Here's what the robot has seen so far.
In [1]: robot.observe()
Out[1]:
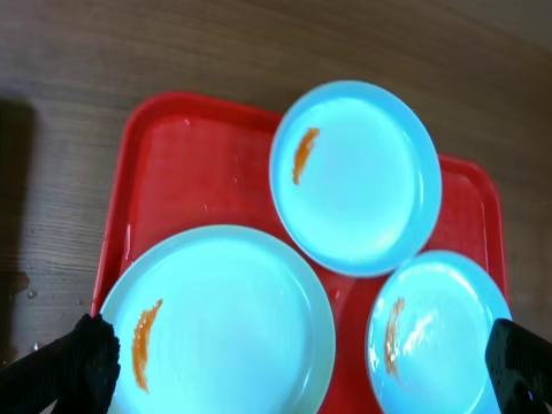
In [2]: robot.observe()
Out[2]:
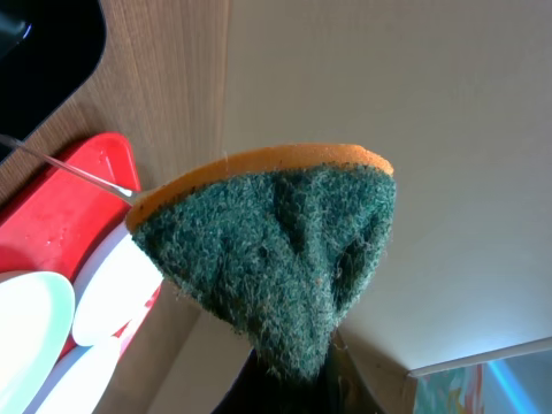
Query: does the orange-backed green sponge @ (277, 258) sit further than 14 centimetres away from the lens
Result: No.
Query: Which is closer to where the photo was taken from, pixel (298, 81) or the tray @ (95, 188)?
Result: Should be the tray @ (95, 188).
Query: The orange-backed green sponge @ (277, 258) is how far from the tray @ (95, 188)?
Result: roughly 30.6 centimetres
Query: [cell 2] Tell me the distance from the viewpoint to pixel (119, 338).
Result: Roughly 50.4 centimetres from the viewpoint.
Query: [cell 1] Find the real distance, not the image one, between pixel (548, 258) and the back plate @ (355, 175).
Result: It comes to 29.9 centimetres.
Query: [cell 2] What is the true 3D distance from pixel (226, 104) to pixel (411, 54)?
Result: Around 28.1 centimetres, point to point.
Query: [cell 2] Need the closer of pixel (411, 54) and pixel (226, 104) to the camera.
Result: pixel (411, 54)
